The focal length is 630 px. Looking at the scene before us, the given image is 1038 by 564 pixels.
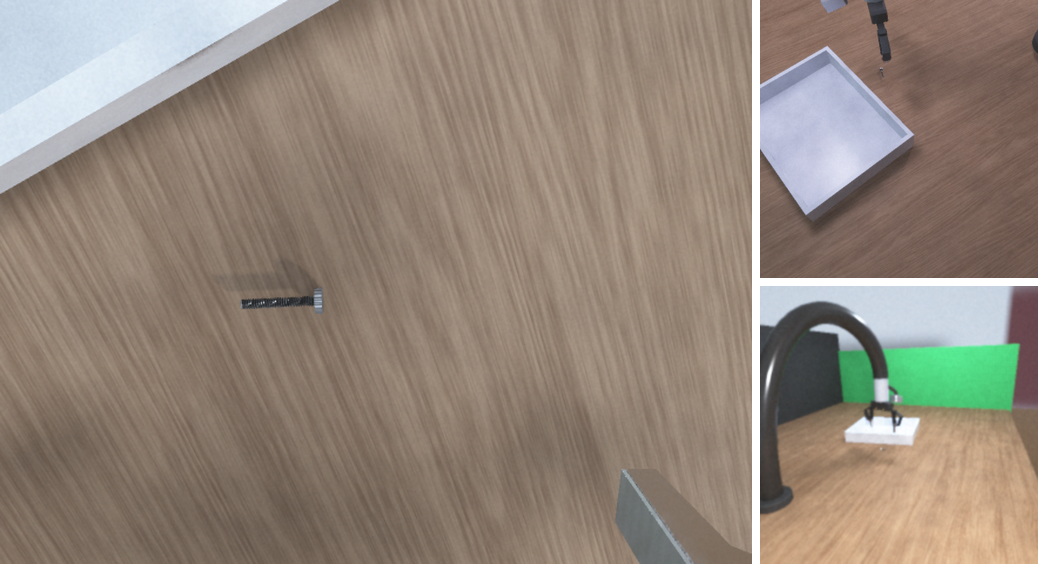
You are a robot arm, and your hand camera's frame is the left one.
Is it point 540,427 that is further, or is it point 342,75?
point 540,427

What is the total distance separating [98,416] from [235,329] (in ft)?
0.166

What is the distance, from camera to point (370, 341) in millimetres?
181

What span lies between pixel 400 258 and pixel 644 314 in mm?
72

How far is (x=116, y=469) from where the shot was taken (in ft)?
0.631

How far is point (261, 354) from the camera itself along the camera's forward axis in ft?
0.596

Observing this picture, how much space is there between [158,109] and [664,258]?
0.142 meters

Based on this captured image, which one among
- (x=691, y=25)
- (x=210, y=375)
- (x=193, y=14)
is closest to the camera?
(x=193, y=14)

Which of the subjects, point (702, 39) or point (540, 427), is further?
point (540, 427)

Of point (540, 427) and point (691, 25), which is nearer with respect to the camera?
point (691, 25)

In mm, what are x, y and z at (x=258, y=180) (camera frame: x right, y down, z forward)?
(-31, -27, 166)

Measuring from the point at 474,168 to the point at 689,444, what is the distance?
0.364 ft

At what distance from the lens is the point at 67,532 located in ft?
0.654

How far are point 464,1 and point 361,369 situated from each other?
0.102 metres

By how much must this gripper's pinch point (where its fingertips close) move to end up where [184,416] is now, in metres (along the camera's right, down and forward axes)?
(-0.046, 0.005, 0.086)

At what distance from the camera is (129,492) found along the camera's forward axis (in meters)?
0.195

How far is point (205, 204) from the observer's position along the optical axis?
0.167m

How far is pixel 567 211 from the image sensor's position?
171 mm

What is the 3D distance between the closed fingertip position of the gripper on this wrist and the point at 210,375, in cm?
9.0

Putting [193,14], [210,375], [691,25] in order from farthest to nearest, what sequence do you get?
[210,375], [691,25], [193,14]

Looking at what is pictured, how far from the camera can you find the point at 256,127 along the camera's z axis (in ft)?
0.530

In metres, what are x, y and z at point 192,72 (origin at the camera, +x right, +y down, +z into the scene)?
(-0.040, -0.046, 0.138)

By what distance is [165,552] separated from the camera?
0.203 meters

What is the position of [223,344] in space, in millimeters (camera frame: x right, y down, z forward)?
(-44, 18, 180)

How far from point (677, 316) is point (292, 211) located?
11.3 cm

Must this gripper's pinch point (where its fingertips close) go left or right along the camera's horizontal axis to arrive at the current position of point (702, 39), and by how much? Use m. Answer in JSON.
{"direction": "right", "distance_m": 0.093}
